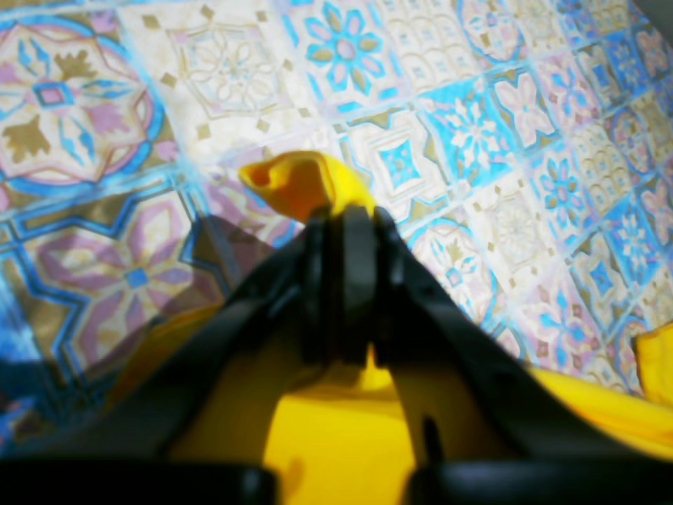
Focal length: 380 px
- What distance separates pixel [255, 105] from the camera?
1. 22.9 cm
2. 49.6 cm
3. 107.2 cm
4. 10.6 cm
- 1
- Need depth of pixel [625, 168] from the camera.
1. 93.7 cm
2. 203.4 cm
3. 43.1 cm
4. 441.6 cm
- 3
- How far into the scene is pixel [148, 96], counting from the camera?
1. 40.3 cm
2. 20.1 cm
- 2
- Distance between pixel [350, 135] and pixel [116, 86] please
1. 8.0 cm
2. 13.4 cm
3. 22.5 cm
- 2
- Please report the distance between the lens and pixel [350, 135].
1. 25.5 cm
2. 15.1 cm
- 1
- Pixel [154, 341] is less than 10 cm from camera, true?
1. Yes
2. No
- 2
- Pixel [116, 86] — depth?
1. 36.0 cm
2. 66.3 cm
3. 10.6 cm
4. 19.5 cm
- 4
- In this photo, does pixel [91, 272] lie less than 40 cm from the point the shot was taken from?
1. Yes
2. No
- 1
